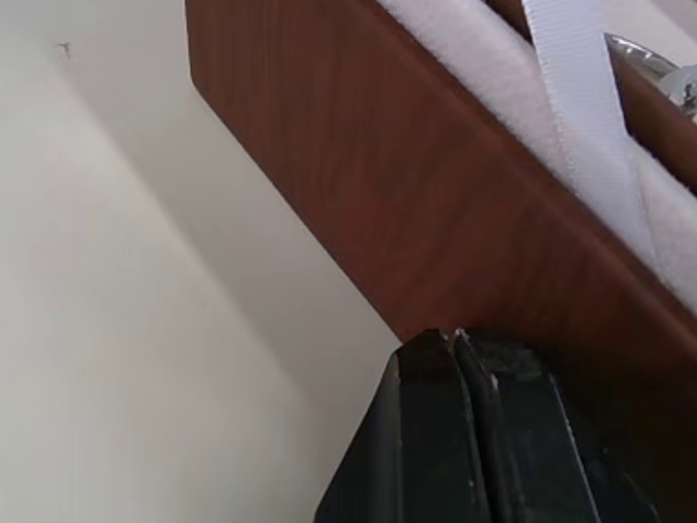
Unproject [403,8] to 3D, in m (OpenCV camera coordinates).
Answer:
(0.006, -0.030, 0.085)

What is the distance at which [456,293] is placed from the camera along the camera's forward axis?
9.6cm

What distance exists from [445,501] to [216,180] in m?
0.090

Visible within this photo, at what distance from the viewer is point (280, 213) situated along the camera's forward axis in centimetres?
13.3

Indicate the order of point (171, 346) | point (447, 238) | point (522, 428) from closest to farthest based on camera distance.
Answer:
point (522, 428), point (447, 238), point (171, 346)

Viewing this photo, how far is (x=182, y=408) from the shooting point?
0.367 ft

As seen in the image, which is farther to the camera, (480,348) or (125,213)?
(125,213)

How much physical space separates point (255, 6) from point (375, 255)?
1.59 inches

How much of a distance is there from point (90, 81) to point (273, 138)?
48mm

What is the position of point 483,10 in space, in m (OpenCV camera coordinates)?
(0.015, -0.028, 0.082)

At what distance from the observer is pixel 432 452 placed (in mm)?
62

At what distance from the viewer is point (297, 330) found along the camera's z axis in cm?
12.2

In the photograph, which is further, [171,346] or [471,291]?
[171,346]

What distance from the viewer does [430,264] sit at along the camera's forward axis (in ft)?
0.321

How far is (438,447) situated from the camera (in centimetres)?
6.3

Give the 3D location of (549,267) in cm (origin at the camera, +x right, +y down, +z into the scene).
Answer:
(2.2, 0.1, 7.7)

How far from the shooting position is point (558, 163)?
0.075m

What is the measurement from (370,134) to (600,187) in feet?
0.112

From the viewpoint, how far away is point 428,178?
89mm

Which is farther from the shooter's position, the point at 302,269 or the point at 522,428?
the point at 302,269

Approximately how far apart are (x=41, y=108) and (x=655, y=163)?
0.372ft

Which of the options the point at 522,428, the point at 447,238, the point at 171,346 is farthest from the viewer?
the point at 171,346

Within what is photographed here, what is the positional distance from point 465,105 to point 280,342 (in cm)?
5.6
